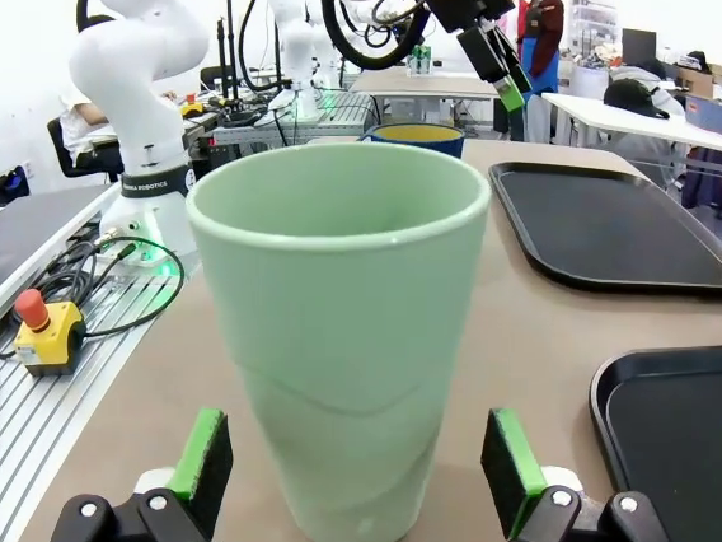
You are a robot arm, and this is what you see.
The range from the camera to the point at column 567, row 90 is 3.7 m.
Comparing the point at column 609, row 162 and the point at column 26, row 85, the more distant object is the point at column 26, row 85.
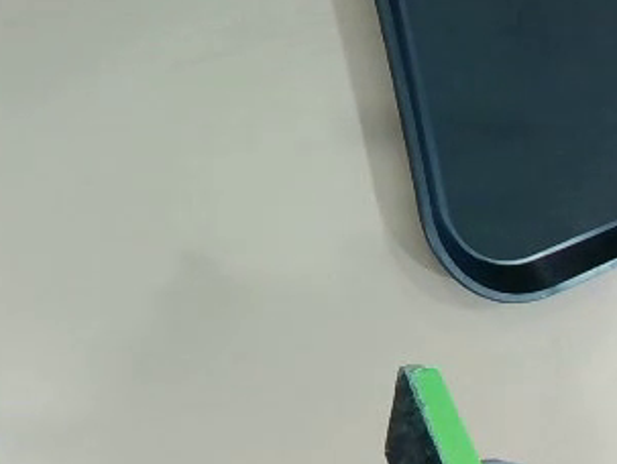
The range from the camera to the point at column 538, row 446 is 0.4 m.
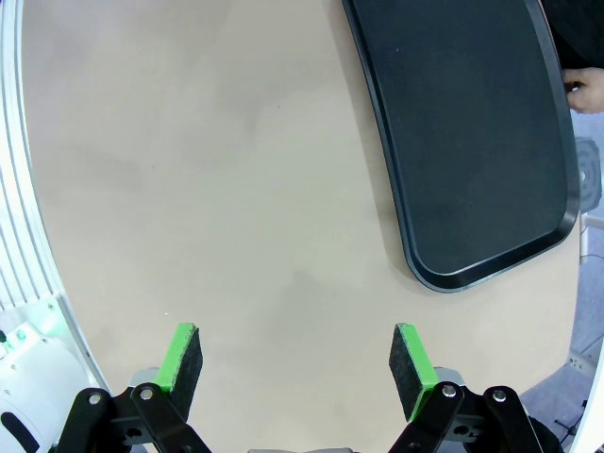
The range from the camera to the point at column 29, row 355 is 0.3 m.
